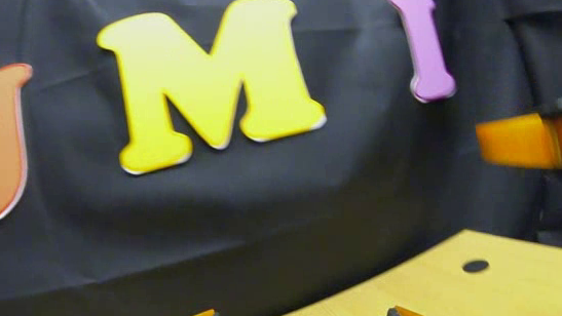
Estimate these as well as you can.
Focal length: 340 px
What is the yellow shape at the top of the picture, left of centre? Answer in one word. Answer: Letter
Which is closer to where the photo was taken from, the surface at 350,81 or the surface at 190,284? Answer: The surface at 190,284.
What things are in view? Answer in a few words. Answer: Colourful letters, dark cloth, pale tan surface, orange parts
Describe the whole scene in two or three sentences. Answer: A dark, slightly wrinkled cloth hangs as a backdrop with large colourful letter shapes on it, in orange, yellow and purple. Below it at the lower right is a pale tan surface with a dark oval spot. Blurry orange parts show at the right and bottom edges of the picture.
